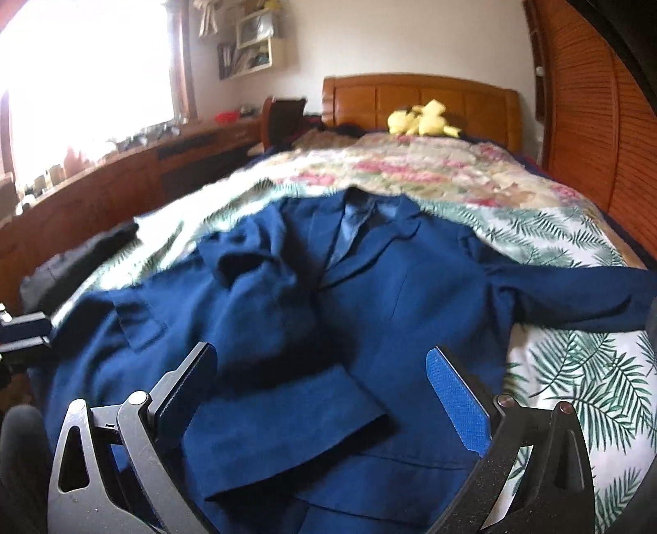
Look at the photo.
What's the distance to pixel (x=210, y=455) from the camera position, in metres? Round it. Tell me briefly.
Pixel (x=210, y=455) appears at a camera distance of 0.12 metres.
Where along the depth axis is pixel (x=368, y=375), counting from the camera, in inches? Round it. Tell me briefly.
The camera sees pixel (x=368, y=375) at a depth of 7 inches.
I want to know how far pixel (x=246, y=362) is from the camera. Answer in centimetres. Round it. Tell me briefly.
The depth of pixel (x=246, y=362) is 19 centimetres.
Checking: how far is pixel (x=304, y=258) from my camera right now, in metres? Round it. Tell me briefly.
The range from the camera to pixel (x=304, y=258) is 0.36 metres.
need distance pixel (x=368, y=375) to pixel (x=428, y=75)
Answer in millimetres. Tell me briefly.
The distance from pixel (x=368, y=375) to pixel (x=428, y=75) is 1907 millimetres.
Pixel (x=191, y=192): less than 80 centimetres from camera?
Nope
